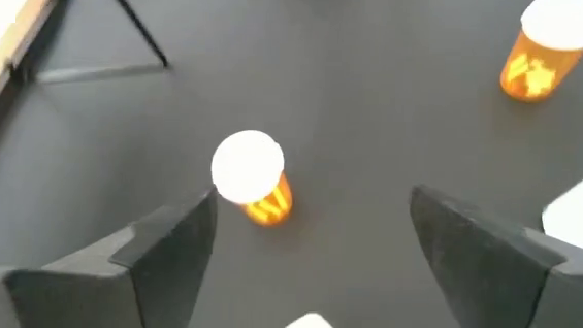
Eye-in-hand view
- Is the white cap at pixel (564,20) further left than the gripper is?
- No.
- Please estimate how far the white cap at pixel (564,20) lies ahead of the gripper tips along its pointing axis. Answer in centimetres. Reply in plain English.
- Along where the gripper points, the separation between its tips and the white cap at pixel (564,20) is 13.8 cm.
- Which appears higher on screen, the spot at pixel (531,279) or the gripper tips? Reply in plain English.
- The gripper tips are higher in the photo.
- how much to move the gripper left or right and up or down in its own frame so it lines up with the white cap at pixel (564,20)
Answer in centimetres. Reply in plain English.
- In the end effector's frame, pointing the fingers straight at the white cap at pixel (564,20) calls for a shift of 17.6 cm right and 5.9 cm up.
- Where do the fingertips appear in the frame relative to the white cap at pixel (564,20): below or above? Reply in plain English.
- The fingertips appear below the white cap at pixel (564,20) in the frame.
